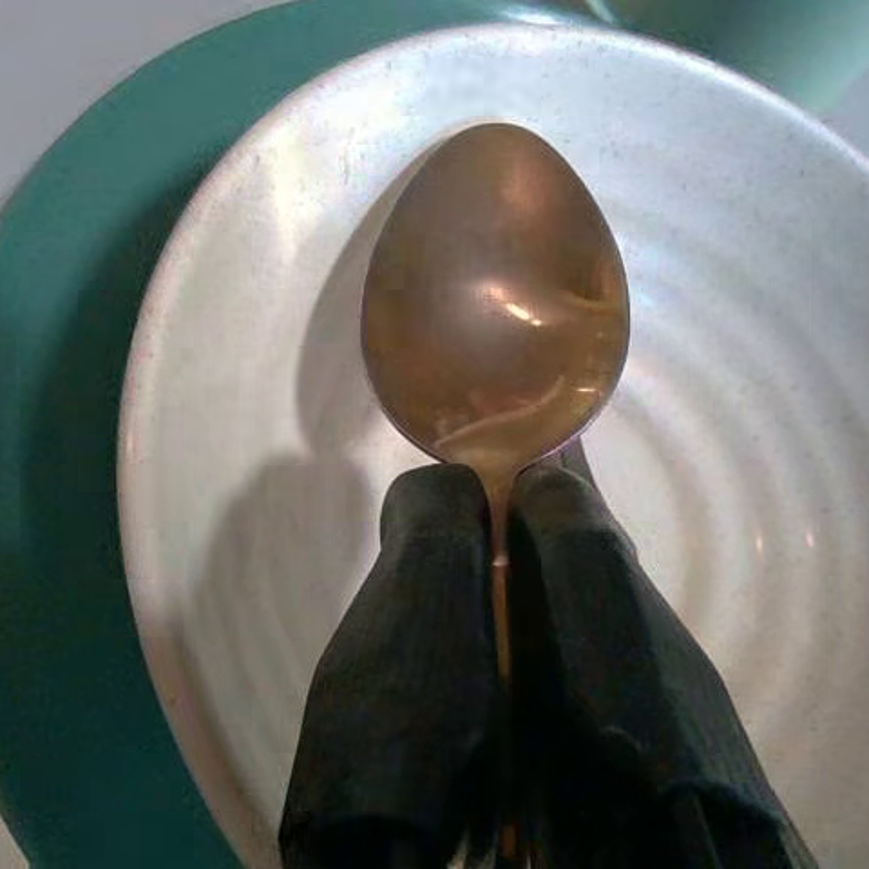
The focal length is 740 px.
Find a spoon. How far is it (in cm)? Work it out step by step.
Pixel: (495, 315)
Edges: (365, 358), (578, 433)
Size in pixels = √((578 - 365)² + (433 - 358)²) = 226 px
Physical size ≈ 3.5 cm
Distance from the camera = focal length × physical size / size in pixels = 740 × 3.5 / 226 = 11.5 cm
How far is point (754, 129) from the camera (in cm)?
14.1
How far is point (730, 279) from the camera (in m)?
0.151
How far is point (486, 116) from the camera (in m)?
0.136
